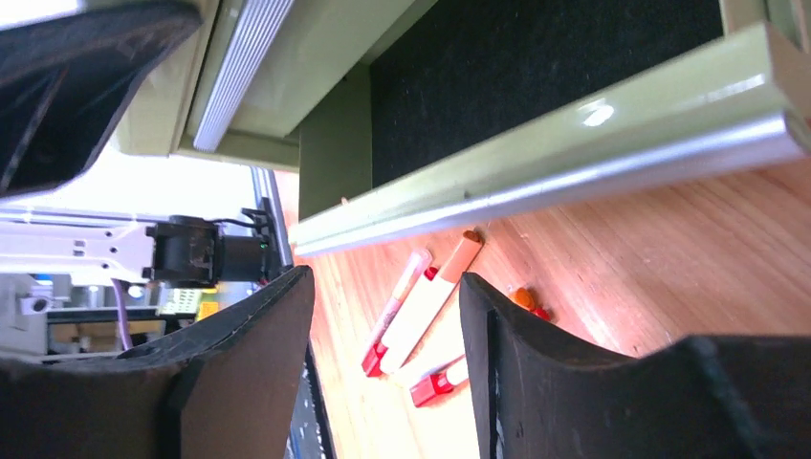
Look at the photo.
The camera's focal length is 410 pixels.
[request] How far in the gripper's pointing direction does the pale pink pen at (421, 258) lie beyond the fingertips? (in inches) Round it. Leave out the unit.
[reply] 3
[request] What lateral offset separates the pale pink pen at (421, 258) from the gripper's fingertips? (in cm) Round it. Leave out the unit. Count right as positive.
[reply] 2
